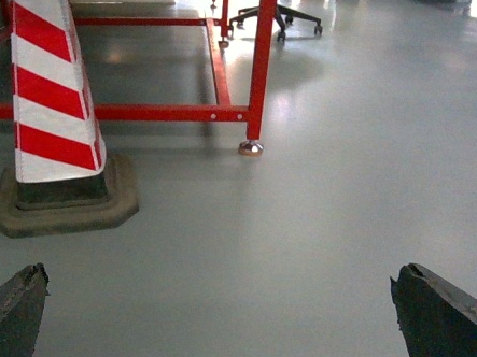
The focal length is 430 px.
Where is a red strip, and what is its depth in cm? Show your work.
Pixel: (31, 27)
Edge pixels: (34, 44), (48, 22)
Size in pixels = √((48 − 34)² + (44 − 22)²) = 26 px
True size ≈ 5.5 cm
Depth = focal length × true size / size in pixels = 430 × 5.5 / 26 = 91.0 cm
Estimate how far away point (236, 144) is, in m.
1.478
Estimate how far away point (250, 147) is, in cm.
141.0
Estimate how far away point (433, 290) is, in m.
0.084
